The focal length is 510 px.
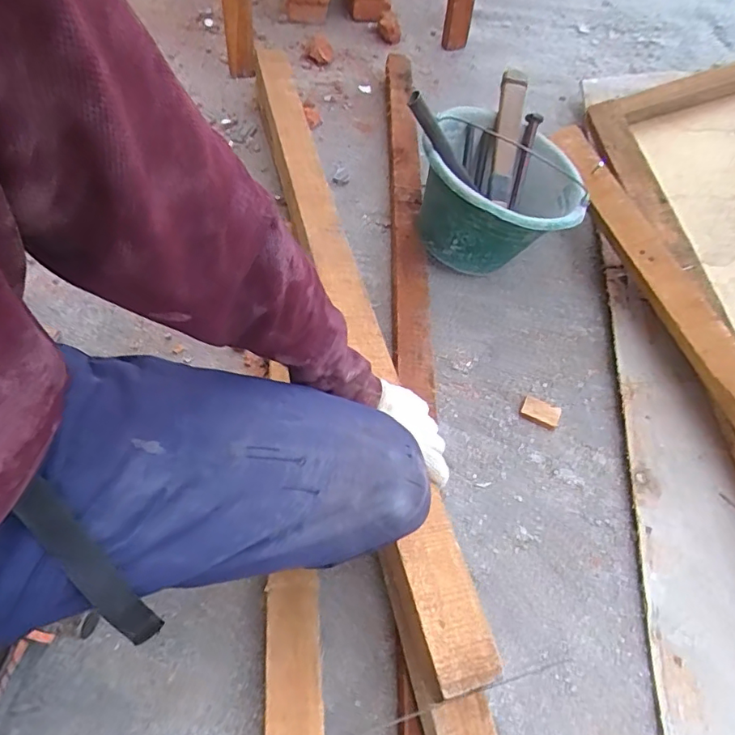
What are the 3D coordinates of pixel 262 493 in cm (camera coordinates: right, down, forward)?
(-8.0, 9.7, 39.0)

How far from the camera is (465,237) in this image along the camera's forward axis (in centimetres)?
78.1

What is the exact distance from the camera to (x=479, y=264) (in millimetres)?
835

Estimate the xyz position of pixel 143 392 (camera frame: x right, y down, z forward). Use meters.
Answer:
(-0.177, 0.020, 0.403)

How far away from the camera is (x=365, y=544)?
0.43m

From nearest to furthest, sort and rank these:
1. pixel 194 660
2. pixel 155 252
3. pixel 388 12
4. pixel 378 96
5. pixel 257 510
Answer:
pixel 155 252, pixel 257 510, pixel 194 660, pixel 378 96, pixel 388 12

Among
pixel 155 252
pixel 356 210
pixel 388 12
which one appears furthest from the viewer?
pixel 388 12

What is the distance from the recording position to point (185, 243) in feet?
0.92

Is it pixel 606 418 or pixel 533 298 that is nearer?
pixel 606 418

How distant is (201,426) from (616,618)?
51.8 cm

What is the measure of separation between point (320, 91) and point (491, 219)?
0.72 metres

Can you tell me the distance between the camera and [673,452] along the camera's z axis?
0.67 m

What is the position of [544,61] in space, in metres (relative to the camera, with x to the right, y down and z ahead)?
(0.463, -0.802, 1.333)

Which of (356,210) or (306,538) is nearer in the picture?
(306,538)

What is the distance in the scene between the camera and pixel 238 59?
1.18m

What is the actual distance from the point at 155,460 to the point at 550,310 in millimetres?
678

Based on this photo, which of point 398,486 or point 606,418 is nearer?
point 398,486

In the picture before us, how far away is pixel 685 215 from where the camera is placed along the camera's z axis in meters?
0.85

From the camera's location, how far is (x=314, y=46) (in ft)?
4.21

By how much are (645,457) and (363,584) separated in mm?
405

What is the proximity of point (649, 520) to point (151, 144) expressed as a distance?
2.206 ft

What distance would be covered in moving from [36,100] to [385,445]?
32.7cm

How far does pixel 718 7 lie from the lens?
160.0 cm
